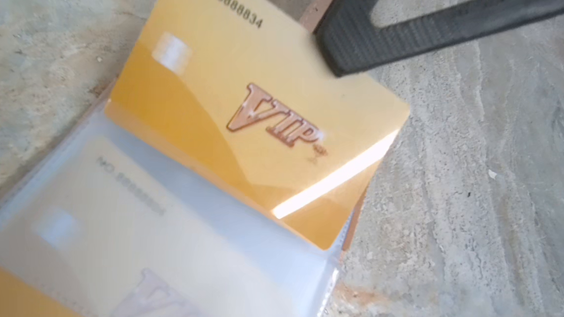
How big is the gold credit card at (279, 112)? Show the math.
True size ≈ 8.6 cm
Endpoints: (143, 28), (374, 171)
Size in the image = √((374 − 143)² + (171 − 28)²) = 272 px
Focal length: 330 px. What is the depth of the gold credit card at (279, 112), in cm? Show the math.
Distance from the camera = focal length × true size ÷ size in the image = 330 × 8.6 ÷ 272 = 10.4 cm
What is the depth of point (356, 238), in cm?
14.4
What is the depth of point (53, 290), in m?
0.089
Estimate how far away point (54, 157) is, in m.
0.105
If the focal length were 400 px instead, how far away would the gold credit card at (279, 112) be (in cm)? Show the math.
Distance from the camera = focal length × true size ÷ size in the image = 400 × 8.6 ÷ 272 = 12.6 cm
